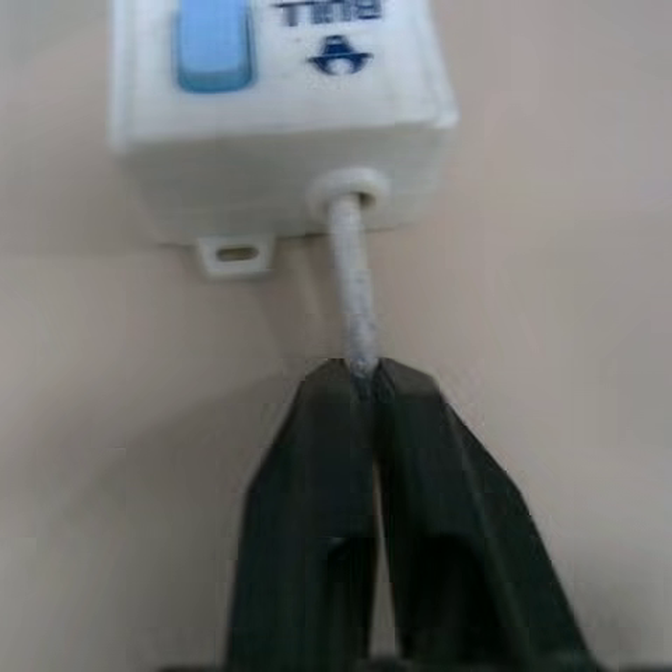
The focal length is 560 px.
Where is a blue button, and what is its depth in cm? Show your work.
Location: (209, 42)
Endpoints: (172, 46), (249, 46)
Size in pixels = 249 − 172 = 77 px
True size ≈ 1.3 cm
Depth = focal length × true size / size in pixels = 560 × 1.3 / 77 = 9.5 cm
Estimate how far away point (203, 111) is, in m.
0.092
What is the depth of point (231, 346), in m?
0.110
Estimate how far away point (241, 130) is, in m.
0.090
